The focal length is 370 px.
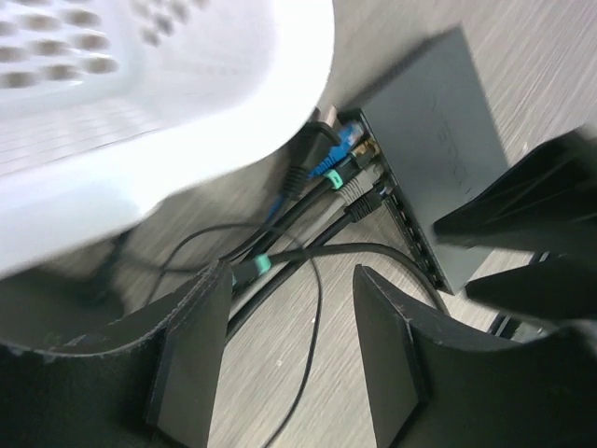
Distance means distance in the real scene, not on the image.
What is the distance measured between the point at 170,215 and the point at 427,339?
0.494ft

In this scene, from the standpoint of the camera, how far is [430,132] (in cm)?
23.5

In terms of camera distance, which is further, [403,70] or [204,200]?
[403,70]

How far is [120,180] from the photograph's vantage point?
8.4cm

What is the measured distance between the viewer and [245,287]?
21.0cm

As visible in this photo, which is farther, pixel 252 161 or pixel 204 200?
pixel 204 200

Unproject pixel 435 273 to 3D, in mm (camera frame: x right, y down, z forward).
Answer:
(100, 34, 268)

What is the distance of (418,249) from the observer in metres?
0.261

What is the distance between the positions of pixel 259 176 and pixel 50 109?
4.02 inches

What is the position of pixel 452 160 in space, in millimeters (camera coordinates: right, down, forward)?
(105, -45, 249)

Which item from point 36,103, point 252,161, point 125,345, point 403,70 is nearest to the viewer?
point 125,345

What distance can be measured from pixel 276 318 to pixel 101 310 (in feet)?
0.337

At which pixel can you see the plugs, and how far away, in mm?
(359, 182), 225 mm

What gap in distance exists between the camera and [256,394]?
22.8cm

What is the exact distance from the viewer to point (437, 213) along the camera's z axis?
0.818 feet

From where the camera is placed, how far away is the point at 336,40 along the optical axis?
0.724 ft

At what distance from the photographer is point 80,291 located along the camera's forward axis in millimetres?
161

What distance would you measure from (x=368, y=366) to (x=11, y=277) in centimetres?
14.0
